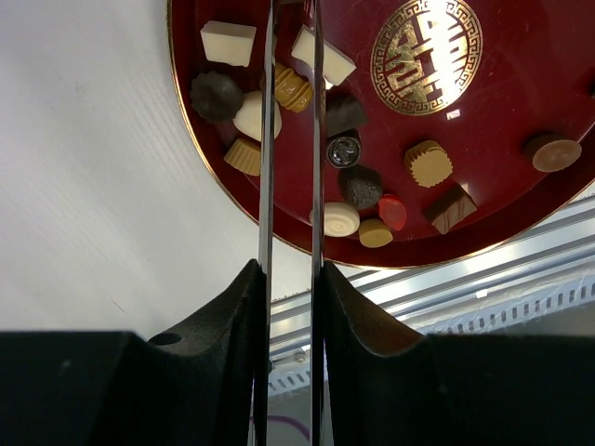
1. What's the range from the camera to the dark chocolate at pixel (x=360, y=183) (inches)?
10.0
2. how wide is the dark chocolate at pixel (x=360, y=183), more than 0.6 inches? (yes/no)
Yes.
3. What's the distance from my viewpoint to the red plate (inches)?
9.3
